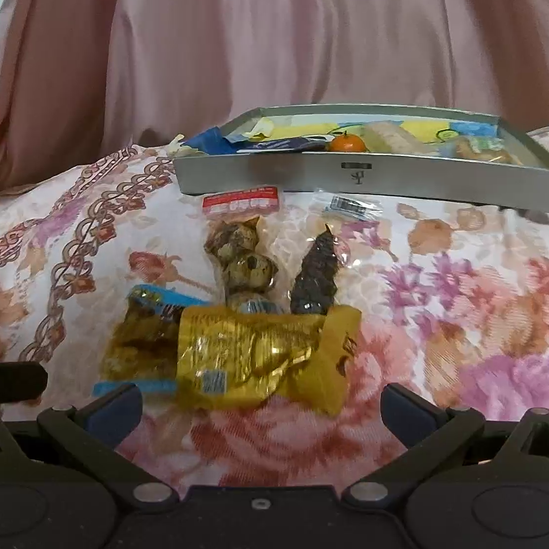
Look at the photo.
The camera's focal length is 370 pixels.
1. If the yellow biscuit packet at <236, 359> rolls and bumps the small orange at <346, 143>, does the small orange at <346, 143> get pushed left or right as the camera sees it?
Right
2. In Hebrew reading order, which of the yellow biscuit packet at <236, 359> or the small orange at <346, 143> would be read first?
The small orange
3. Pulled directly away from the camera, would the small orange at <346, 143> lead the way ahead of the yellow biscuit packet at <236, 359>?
Yes
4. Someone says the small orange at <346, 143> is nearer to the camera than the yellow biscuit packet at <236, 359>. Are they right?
No
